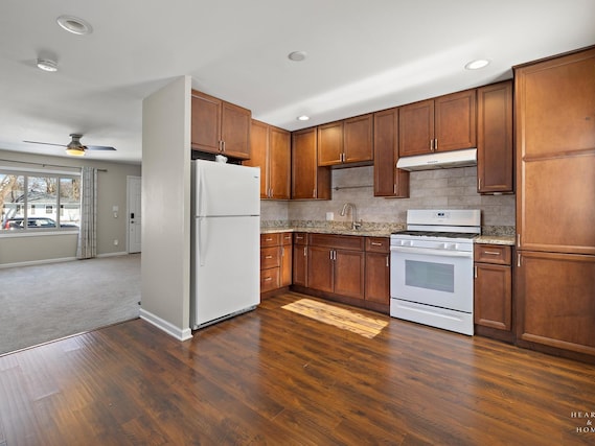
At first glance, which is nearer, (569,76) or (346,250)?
(569,76)

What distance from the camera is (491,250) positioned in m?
2.85

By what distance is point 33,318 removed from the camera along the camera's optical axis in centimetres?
322

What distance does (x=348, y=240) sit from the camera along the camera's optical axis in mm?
3778

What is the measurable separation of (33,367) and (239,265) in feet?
6.13

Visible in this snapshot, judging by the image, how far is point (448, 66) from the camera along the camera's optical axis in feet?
8.72

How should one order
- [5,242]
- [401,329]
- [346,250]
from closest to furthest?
[401,329]
[346,250]
[5,242]

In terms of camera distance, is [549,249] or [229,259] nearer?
[549,249]

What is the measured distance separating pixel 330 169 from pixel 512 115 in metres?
2.25

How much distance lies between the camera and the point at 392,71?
8.99 ft

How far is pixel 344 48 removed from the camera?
235cm

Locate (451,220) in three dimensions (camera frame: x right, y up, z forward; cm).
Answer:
(172, 2, 353)

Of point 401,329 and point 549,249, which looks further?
point 401,329

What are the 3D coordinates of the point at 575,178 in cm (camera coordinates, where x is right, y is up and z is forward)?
(213, 35, 245)

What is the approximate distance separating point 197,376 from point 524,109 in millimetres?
3354

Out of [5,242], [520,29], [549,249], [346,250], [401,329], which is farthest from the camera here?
[5,242]

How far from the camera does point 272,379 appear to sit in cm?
214

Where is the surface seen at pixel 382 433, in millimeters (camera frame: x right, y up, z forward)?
(446, -1119, 1642)

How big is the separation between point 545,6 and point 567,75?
842mm

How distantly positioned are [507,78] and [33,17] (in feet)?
12.3

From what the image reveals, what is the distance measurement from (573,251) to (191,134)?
339 centimetres

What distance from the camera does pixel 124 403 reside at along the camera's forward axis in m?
1.84

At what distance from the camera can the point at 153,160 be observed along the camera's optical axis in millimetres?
3117
